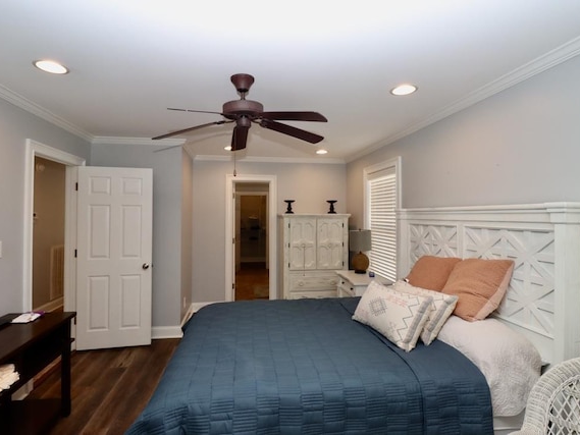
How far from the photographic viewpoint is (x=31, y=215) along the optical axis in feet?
8.24

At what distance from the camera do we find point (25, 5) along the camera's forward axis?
1.32 metres

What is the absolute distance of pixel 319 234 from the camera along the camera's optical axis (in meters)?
4.42

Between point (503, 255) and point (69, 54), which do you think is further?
point (503, 255)

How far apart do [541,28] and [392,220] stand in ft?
7.76

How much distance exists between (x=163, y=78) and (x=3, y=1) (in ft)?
2.79

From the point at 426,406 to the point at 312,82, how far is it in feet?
6.63

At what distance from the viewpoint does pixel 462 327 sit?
1883 millimetres

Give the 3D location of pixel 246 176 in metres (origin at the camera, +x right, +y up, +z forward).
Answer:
(-0.69, 0.64, 4.74)

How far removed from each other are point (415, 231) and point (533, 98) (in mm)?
1462

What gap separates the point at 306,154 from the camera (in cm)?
459

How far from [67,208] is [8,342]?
1884 millimetres

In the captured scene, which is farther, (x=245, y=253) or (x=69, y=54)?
(x=245, y=253)

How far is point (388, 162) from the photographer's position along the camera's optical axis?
3.60 m

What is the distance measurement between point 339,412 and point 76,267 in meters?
3.17

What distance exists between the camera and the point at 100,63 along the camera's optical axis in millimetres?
1838

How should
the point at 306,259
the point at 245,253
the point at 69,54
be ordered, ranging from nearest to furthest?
the point at 69,54
the point at 306,259
the point at 245,253

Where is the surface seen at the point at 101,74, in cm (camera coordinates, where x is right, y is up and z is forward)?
(-125, 95, 199)

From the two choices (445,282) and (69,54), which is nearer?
(69,54)

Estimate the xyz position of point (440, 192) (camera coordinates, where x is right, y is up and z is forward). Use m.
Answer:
(1.35, 0.23, 2.78)

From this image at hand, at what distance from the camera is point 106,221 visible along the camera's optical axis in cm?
335

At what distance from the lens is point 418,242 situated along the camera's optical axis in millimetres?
3005

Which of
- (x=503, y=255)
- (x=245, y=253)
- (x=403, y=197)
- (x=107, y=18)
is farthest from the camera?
(x=245, y=253)
